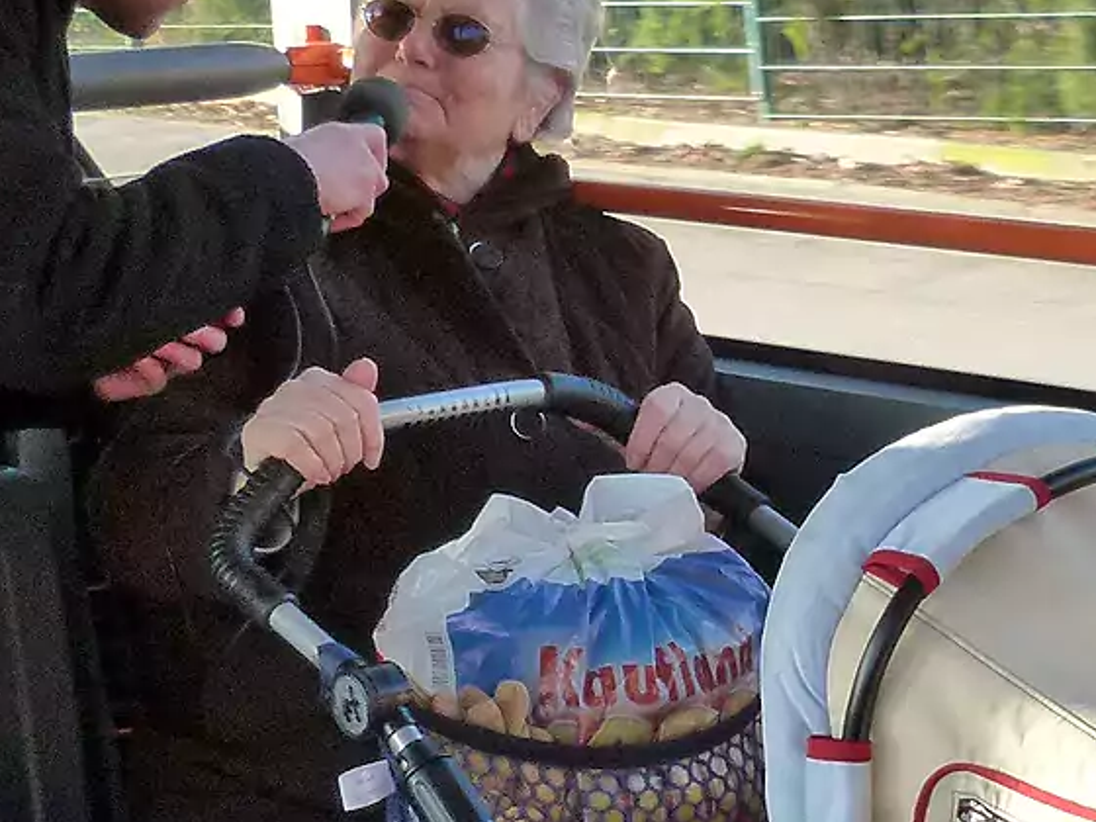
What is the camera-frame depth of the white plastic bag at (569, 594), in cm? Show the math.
Edge pixels: (382, 616), (766, 613)
Real size across the line of sight ~ 34.0 cm
Size in pixels = sqrt((766 - 382)**2 + (616 - 613)**2) = 384 px
Focal length ~ 2030 px
Distance = focal length * real size / size in pixels = 2030 * 34.0 / 384 = 179.7 cm
